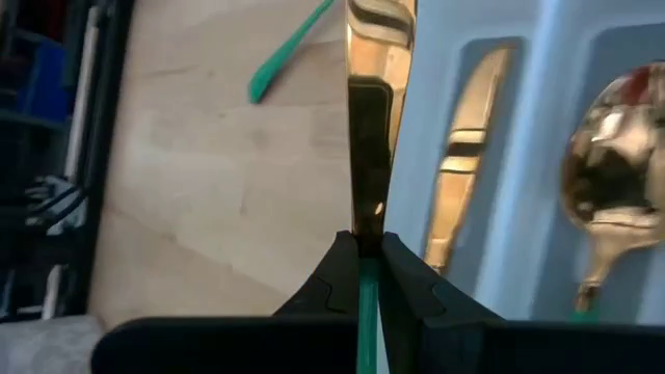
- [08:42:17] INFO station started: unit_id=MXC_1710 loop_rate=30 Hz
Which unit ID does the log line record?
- The log line records the unit ID MXC_1710.
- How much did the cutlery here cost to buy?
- I can't tell what it cost, since nothing in the photo shows a price.
- Need depth of the blade located at (379, 42) from the camera. [centimeters] Round it. Say it as you would aloud.
- Eight centimetres.
- Estimate the camera's range to the point at (459, 195). [centimeters] Round it. Say it as you would aloud.
- Seventeen centimetres.
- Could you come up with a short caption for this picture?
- A black gripper holds a gold and teal utensil beside a blue cutlery tray.
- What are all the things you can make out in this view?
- I can see a black gripper holding a gold utensil with a teal handle, a light blue tray with a gold knife and a gold spoon, a thin teal object on a light wooden surface, and some blurry dark clutter at the left.
